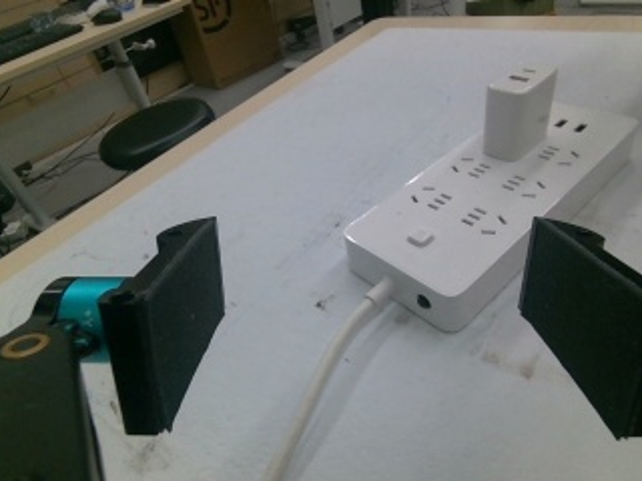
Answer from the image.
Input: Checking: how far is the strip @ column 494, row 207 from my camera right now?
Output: ~0.257 m
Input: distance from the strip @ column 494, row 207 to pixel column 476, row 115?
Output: ~0.182 m
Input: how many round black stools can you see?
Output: There is one round black stool.
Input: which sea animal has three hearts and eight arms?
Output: An octopus has three hearts and eight arms.
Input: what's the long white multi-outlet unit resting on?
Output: It's resting on the white-topped table.
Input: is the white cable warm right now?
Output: Can't tell from a photo.
